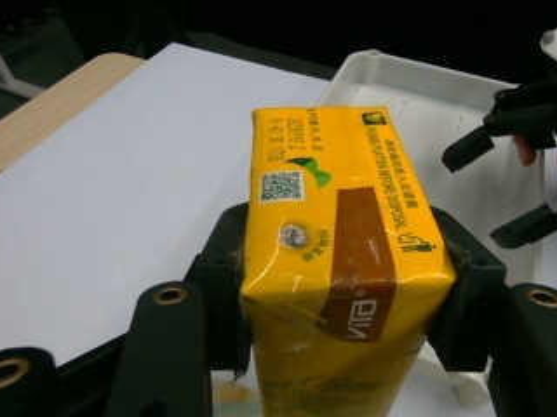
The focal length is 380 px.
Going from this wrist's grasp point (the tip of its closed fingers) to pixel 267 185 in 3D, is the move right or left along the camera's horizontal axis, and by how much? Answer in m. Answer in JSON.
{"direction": "left", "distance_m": 0.018}

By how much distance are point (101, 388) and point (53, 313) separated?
247mm

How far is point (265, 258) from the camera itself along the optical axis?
2.89 inches

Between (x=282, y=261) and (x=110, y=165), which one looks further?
(x=110, y=165)

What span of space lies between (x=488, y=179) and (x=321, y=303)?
1.119 ft

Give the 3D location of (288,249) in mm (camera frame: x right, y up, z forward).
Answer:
(2, -8, 75)

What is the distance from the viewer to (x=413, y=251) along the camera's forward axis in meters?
0.07

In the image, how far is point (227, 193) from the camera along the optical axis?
1.123ft

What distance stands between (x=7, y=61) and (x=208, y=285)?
2083 millimetres

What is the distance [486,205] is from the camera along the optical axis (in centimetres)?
33.0

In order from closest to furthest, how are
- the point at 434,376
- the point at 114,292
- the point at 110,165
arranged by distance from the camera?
1. the point at 434,376
2. the point at 114,292
3. the point at 110,165

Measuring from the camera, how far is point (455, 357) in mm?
75

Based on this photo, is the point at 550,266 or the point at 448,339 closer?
the point at 448,339

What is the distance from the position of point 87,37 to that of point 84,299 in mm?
1346

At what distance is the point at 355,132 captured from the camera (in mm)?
97

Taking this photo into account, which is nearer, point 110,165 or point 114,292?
point 114,292

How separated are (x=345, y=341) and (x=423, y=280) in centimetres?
2.3

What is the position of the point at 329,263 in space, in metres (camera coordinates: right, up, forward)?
(0.010, -0.011, 0.072)

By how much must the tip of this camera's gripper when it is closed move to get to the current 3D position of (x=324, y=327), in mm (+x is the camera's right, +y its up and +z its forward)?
(-6, -17, -35)

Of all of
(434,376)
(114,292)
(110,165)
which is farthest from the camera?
(110,165)

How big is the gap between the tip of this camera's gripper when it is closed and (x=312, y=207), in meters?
0.03

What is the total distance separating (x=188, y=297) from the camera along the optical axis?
7.0 cm

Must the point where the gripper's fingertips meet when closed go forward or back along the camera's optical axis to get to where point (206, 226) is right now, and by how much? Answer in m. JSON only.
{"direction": "forward", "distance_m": 0.207}

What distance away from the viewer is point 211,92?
0.44 meters

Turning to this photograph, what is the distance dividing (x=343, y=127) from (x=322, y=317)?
0.05 meters

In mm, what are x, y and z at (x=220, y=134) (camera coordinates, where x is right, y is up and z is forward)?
(-59, 76, 393)

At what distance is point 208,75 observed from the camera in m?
0.46
